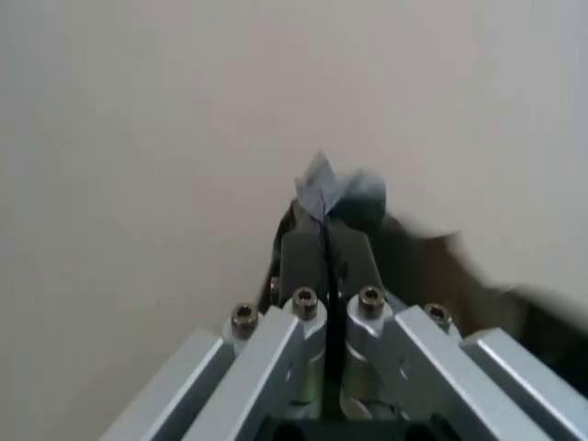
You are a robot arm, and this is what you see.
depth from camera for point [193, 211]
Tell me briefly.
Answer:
Roughly 30.9 cm.
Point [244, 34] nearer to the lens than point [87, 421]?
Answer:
No.
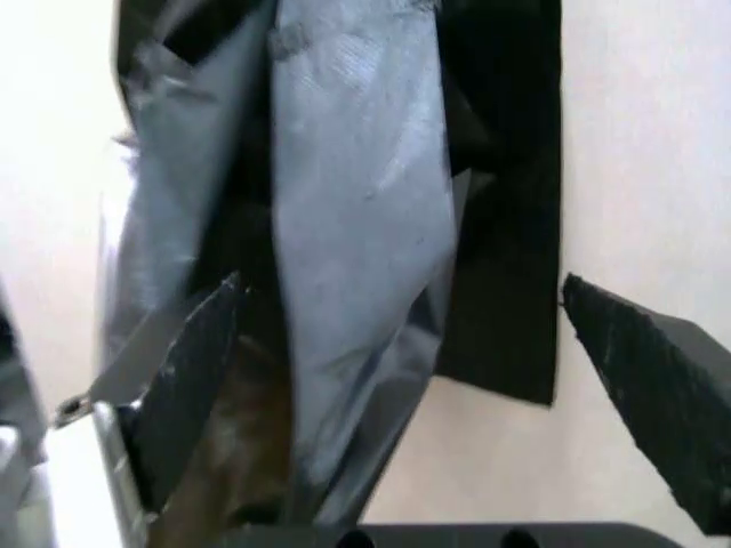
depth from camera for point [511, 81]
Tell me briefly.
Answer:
Roughly 24.0 cm.
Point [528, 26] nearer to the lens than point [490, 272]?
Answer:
Yes.
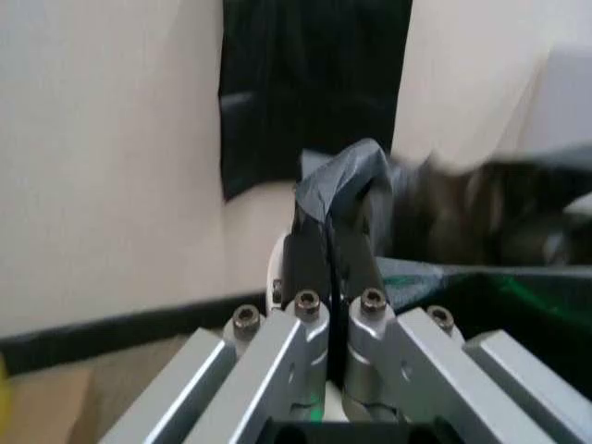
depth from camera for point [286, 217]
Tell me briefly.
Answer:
Roughly 54.4 cm.
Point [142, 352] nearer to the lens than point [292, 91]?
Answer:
No.
